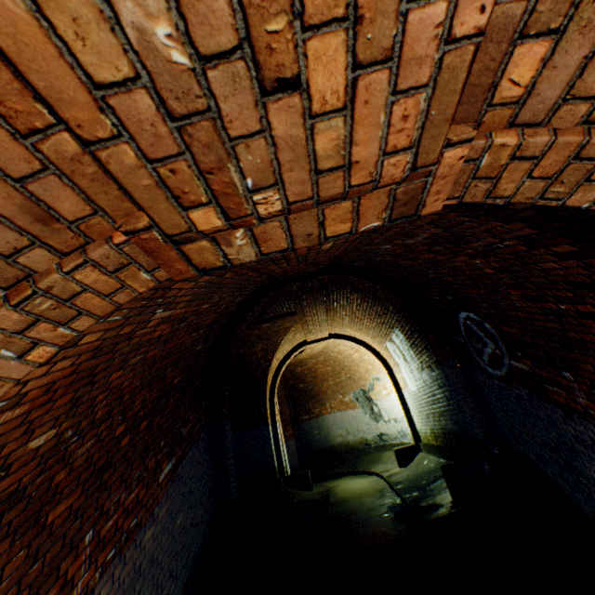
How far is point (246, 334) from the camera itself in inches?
350

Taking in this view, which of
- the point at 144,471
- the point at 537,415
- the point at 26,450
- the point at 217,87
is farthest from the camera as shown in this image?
the point at 537,415

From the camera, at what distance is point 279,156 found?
714 millimetres

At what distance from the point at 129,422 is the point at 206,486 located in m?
2.38

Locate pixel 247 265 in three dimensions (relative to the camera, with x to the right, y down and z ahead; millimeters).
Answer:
(-340, -219, 2035)

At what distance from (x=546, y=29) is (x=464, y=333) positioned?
4661mm

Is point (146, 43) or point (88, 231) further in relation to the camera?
point (88, 231)

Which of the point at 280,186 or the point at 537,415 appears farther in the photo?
the point at 537,415

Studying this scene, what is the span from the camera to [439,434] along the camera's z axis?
24.3 ft

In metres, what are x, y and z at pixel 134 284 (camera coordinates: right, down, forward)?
(-0.59, -0.05, 1.08)

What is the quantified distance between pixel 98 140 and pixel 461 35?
733 mm

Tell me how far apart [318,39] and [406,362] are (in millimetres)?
8646

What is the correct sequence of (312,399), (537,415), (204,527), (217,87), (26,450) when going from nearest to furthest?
(217,87) → (26,450) → (537,415) → (204,527) → (312,399)

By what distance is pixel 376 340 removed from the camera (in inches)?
383

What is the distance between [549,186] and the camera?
3.25ft

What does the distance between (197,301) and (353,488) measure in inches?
335

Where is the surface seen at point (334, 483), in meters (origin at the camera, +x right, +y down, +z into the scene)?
(1.28, 6.48, 10.34)

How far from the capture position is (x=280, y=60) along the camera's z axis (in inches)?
21.1

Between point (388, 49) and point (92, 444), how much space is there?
10.2 ft

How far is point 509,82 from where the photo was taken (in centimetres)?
76

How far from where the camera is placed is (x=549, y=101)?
0.80m

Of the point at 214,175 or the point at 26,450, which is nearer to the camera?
the point at 214,175

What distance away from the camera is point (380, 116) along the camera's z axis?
68cm
